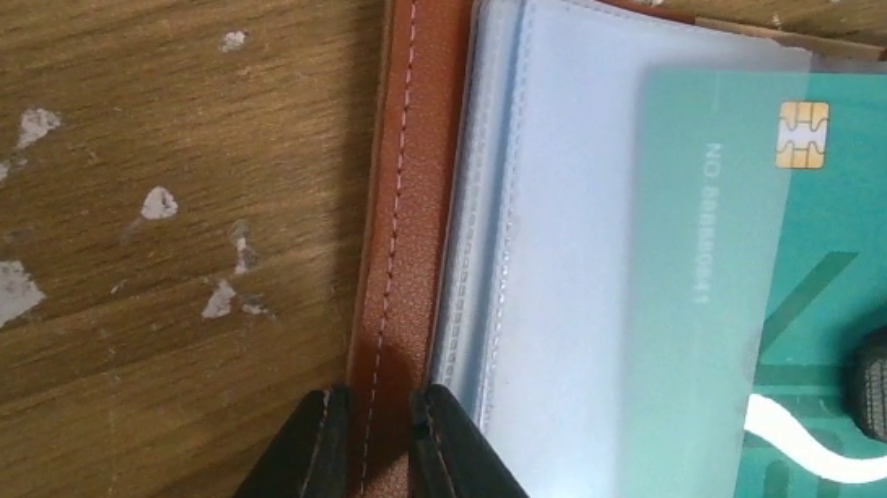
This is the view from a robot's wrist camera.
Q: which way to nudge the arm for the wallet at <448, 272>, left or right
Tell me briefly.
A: That's right.
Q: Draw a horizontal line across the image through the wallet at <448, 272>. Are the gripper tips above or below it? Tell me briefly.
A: In the image, the gripper tips are below the wallet at <448, 272>.
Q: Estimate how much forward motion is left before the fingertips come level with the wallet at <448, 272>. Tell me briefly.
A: About 0.012 metres, forward only.
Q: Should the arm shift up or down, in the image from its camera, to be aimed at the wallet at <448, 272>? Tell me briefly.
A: Go up.
